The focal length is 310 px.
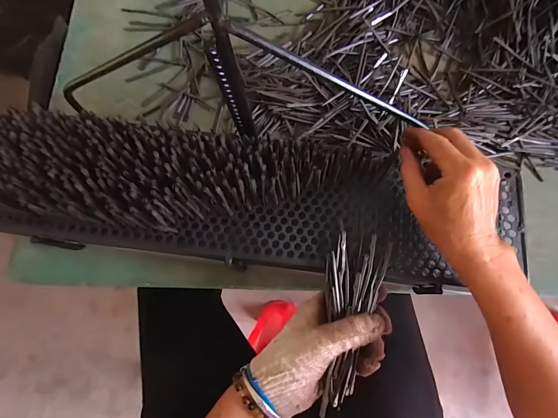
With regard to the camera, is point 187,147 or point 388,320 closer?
point 388,320

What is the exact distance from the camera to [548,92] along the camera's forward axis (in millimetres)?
416

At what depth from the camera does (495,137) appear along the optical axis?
414mm

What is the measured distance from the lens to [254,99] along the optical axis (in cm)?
45.8

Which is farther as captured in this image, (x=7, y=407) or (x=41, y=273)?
(x=7, y=407)

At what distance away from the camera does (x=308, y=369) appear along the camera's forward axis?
0.258m

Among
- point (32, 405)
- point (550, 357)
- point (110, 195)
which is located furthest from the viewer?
point (32, 405)

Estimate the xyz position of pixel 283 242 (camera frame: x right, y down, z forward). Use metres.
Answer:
(0.007, 0.035, 0.330)

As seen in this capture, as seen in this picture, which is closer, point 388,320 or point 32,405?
point 388,320

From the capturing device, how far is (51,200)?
0.328 m

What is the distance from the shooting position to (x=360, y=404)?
1.270 ft

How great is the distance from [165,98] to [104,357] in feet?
2.798

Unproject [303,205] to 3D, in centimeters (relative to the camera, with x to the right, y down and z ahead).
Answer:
(2.8, -0.4, 34.1)

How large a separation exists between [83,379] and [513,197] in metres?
1.169

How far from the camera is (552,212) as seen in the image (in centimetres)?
40.4

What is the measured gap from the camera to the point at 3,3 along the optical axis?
921mm

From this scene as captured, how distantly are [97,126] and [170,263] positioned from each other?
0.179 metres

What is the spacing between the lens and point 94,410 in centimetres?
94.4

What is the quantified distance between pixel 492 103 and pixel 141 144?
1.533ft

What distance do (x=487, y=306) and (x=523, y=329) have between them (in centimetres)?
2.9

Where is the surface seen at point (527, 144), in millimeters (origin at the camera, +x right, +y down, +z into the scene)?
(353, -92, 413)

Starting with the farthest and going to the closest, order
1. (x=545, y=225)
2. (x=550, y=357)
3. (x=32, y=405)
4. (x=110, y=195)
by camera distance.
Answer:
1. (x=32, y=405)
2. (x=545, y=225)
3. (x=110, y=195)
4. (x=550, y=357)

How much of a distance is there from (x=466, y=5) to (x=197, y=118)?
45.3 cm
